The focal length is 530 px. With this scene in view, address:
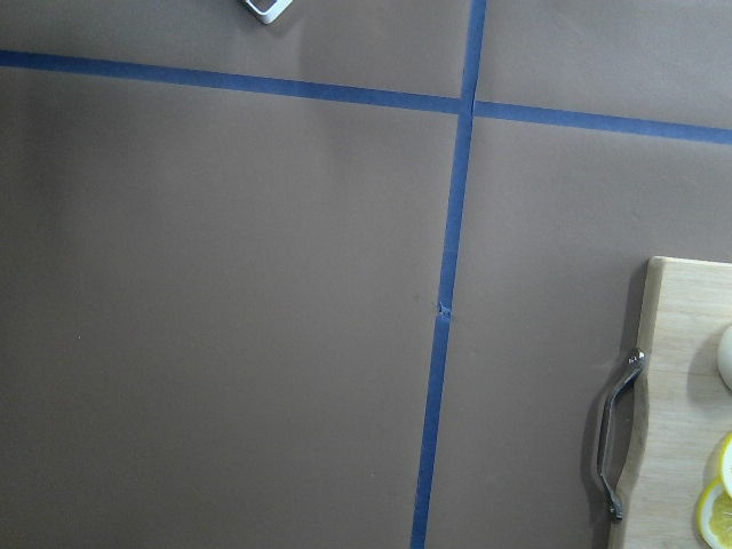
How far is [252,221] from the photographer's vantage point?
351 millimetres

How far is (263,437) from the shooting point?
36.0cm

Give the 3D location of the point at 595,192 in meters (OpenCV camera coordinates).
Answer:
(0.153, -0.056, 0.354)

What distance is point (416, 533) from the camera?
1.207 feet

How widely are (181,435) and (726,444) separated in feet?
1.190

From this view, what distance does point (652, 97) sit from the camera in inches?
13.80

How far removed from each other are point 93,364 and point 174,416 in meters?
0.064

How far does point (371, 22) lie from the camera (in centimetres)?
34.4

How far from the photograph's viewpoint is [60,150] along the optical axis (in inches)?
13.55

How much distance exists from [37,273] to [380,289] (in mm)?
226

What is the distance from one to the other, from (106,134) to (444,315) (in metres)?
0.251

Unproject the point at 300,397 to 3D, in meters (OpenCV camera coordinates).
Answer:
(-0.045, 0.082, 0.359)

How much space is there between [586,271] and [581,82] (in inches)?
4.91

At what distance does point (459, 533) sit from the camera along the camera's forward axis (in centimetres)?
36.9

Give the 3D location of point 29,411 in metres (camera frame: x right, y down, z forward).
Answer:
(-0.226, 0.090, 0.354)

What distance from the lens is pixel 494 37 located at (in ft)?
1.134

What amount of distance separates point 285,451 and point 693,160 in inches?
13.28

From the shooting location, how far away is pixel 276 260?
353 millimetres
